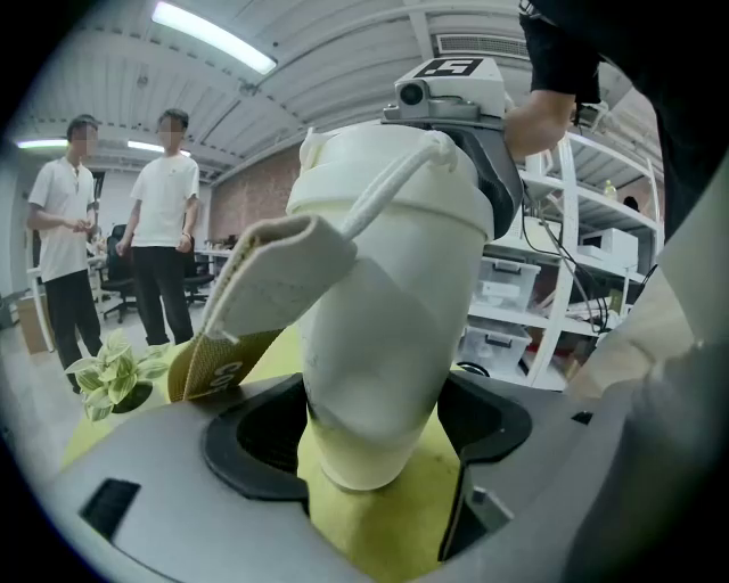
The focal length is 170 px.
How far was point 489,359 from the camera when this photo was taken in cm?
96.9

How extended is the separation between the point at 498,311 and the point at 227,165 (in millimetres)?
5503

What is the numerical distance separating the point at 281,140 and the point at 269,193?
0.91 metres

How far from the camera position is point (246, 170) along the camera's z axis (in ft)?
8.71

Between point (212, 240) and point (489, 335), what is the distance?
5.66 meters

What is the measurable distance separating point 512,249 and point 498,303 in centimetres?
34.4

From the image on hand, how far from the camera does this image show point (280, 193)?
2300mm

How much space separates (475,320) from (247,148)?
4672 millimetres

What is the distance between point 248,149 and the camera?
99.14 inches

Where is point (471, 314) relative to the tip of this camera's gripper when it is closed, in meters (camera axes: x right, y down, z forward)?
(0.611, 0.104, 0.845)

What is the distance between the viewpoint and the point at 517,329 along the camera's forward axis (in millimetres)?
914

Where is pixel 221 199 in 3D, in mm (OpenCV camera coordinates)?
(-3621, -2194, 3153)

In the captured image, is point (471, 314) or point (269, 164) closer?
point (471, 314)

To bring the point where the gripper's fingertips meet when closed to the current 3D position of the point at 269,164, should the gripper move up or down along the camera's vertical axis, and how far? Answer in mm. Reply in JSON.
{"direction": "up", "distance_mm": 2237}

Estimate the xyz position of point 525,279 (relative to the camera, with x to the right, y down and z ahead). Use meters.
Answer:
(0.924, -0.057, 0.810)

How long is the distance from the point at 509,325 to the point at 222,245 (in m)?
4.47

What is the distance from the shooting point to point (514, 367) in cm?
87.9

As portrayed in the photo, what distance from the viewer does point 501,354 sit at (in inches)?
35.97

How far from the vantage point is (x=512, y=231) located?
31.97 inches

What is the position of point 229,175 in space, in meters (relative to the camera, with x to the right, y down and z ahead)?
(-3.249, -2.638, 2.897)

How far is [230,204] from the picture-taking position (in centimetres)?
297.4
